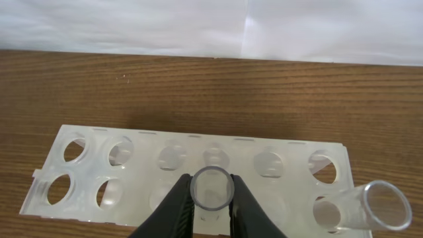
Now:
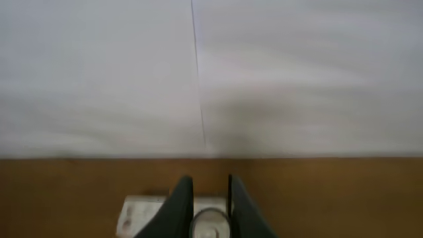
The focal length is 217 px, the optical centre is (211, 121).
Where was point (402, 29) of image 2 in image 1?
out of view
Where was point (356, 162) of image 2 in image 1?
out of view
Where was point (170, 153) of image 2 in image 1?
[174, 54]
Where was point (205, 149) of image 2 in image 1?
[240, 46]
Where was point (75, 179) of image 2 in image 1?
[0, 89]
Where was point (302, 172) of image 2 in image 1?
out of view
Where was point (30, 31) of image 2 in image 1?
out of view
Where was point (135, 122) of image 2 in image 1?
out of view
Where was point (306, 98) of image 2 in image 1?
out of view
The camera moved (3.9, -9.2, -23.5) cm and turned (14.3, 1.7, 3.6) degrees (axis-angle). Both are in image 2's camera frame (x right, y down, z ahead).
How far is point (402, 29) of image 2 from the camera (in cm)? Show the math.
Match in image 1: out of view, so can't triangulate
Estimated depth ≈ 29.5 cm
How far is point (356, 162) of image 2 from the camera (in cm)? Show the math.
Match in image 1: out of view, so can't triangulate
Estimated depth ≈ 49.1 cm
